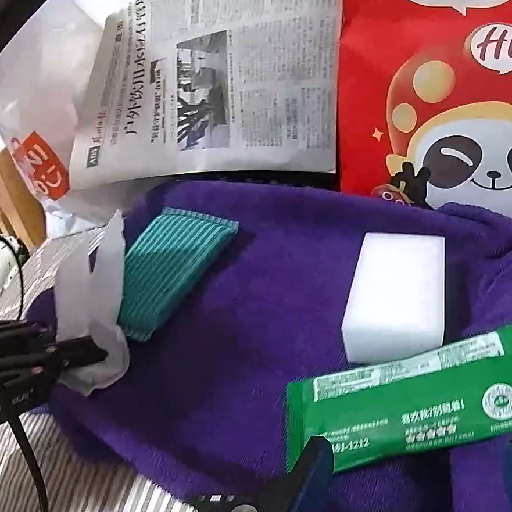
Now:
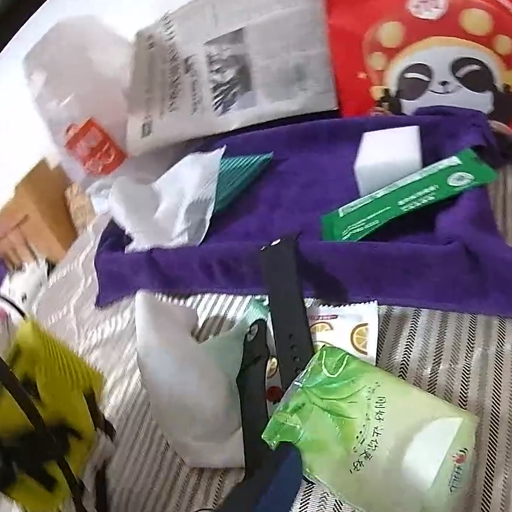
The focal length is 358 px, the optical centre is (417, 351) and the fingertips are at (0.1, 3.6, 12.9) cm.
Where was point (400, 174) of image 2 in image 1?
[411, 349]
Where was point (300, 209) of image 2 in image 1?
[262, 358]
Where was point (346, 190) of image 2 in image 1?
[328, 336]
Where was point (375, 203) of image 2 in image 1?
[367, 396]
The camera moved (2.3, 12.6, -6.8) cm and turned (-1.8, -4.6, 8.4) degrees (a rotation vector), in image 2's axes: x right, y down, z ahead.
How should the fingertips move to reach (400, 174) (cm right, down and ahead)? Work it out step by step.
Same point in image 1: (411, 349)
Lens distortion: too large to triangulate
Estimated depth ≈ 24.5 cm
Right of the camera ≈ -1.3 cm
Down from the camera ≈ -13.3 cm
Offset = (right, down, depth) - fingertips = (-1.3, -13.3, 24.5) - (0.1, 3.6, 12.9) = (-1.4, -16.9, 11.6) cm
Would closing now pinch that exact spot? no
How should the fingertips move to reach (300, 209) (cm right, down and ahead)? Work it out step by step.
Same point in image 1: (262, 358)
Lens distortion: too large to triangulate
Estimated depth ≈ 26.6 cm
Right of the camera ≈ -9.6 cm
Down from the camera ≈ -11.7 cm
Offset = (right, down, depth) - fingertips = (-9.6, -11.7, 26.6) - (0.1, 3.6, 12.9) = (-9.7, -15.3, 13.7) cm
Would closing now pinch that exact spot? no
